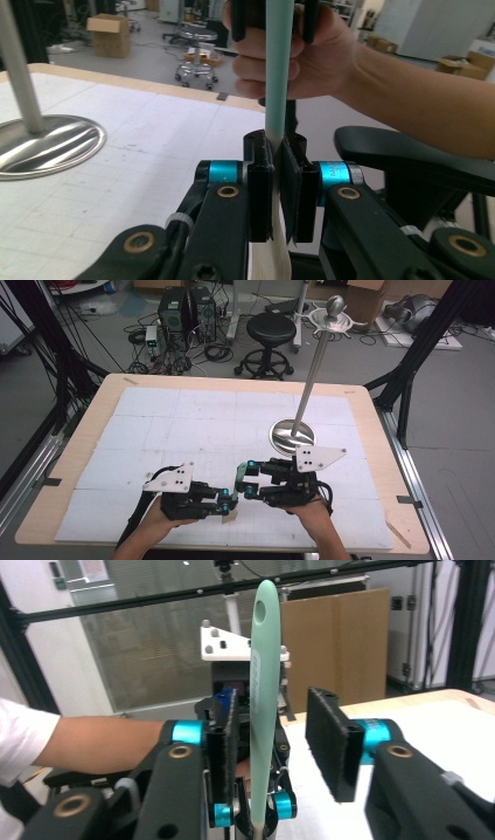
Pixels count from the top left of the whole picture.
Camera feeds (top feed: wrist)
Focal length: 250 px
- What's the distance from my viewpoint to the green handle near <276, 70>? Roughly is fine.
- Approximately 8 cm
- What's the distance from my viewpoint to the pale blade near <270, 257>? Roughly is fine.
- Approximately 9 cm
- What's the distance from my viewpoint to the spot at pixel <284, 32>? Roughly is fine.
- Approximately 7 cm
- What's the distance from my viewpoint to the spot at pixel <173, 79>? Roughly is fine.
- Approximately 231 cm
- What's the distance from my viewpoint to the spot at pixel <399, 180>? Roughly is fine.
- Approximately 35 cm
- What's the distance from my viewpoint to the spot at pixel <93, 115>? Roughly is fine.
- Approximately 40 cm
